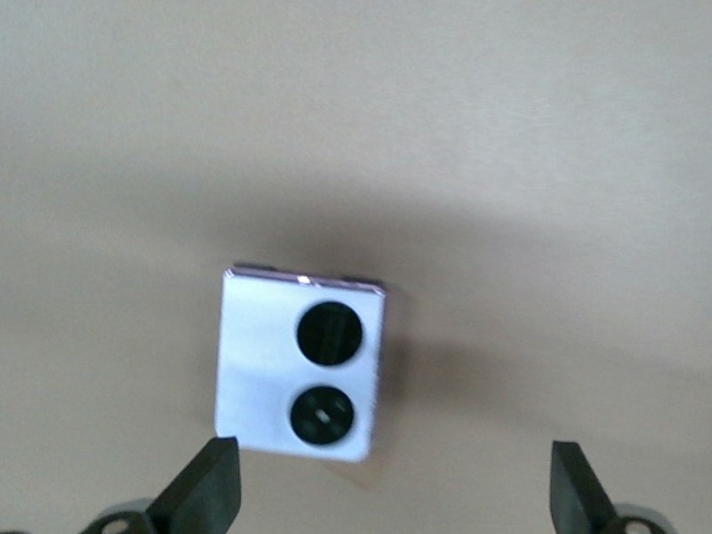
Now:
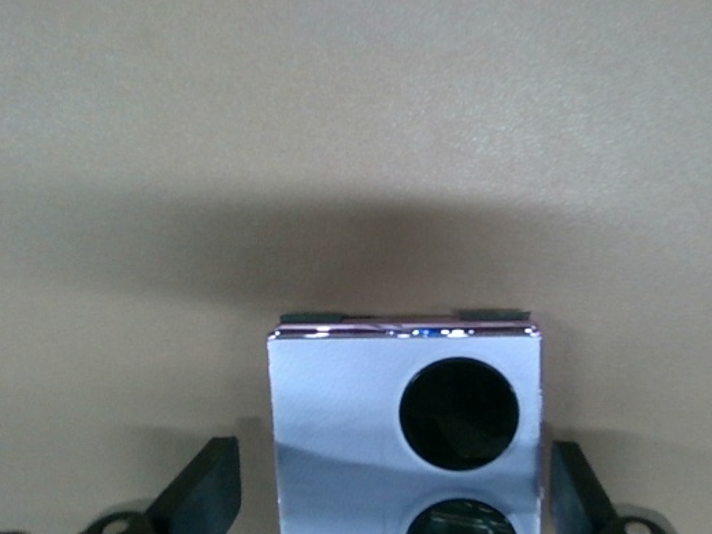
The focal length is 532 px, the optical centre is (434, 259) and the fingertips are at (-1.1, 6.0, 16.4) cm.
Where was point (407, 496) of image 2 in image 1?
[295, 380]
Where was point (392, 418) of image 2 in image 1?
[290, 331]
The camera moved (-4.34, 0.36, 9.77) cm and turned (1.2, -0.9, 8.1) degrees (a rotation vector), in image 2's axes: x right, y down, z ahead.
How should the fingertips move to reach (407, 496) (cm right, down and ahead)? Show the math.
Same point in image 1: (295, 380)
Lens distortion: small
With the camera's turn undone = (295, 380) rotated by (-1.2, 0.9, -8.1) degrees = (322, 409)
Disparity in y = 409 - 496 = -87 px
Pixels from centre = 409 - 259 = 150 px
Depth = (focal length × move down - pixels from centre × move ahead) / disparity = (532 × 0.36 - 150 × 9.77) / (-87) = (191.52 - 1465.5) / (-87) = -1273.98 / (-87) = 14.6 cm
Right of the camera = (x - centre x) × depth / focal length = (407 - 434) × 14.6 / 532 = -0.7 cm
Down from the camera = (y - centre y) × depth / focal length = (496 - 259) × 14.6 / 532 = 6.5 cm
From the fingertips = (right, down, depth) - fingertips = (-0.7, 6.5, 14.6) - (-1.1, 6.0, 16.4) = (0.4, 0.5, -1.8) cm
Between the fingers? yes
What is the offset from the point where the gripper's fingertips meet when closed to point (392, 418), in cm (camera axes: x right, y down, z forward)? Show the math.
Same point in image 1: (290, 331)
Lens distortion: small
With the camera's turn undone = (290, 331) rotated by (-1.2, 0.9, -8.1) degrees = (311, 361)
Disparity in x = 311 - 392 = -81 px
Pixels from centre = 311 - 434 = -123 px
Depth = (focal length × move right - pixels from centre × move ahead) / disparity = (532 × (-4.34) - (-123) × 9.77) / (-81) = (-2308.88 - (-1201.71)) / (-81) = -1107.17 / (-81) = 13.7 cm
Right of the camera = (x - centre x) × depth / focal length = (392 - 434) × 13.7 / 532 = -1.1 cm
Down from the camera = (y - centre y) × depth / focal length = (418 - 259) × 13.7 / 532 = 4.1 cm
From the fingertips = (right, down, depth) - fingertips = (-1.1, 4.1, 13.7) - (-1.1, 6.0, 16.4) = (0.0, -1.9, -2.7) cm
Between the fingers? no
